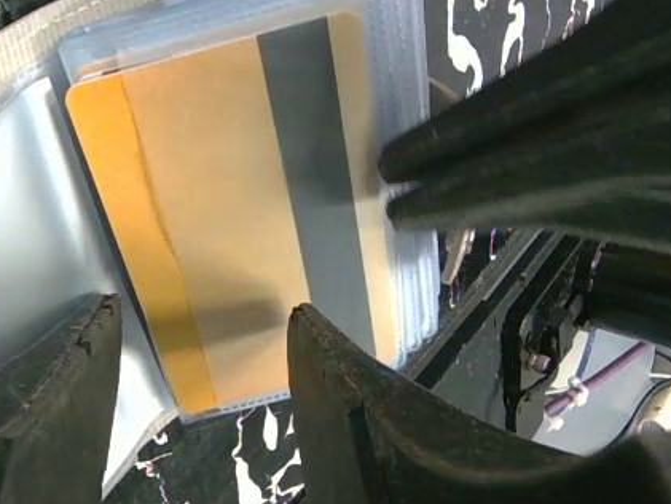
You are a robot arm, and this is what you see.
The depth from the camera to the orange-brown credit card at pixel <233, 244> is 140mm.
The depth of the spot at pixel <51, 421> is 84mm.
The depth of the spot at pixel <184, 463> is 183mm.
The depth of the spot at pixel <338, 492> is 92mm.
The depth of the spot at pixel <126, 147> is 122mm.
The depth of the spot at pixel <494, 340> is 368mm.
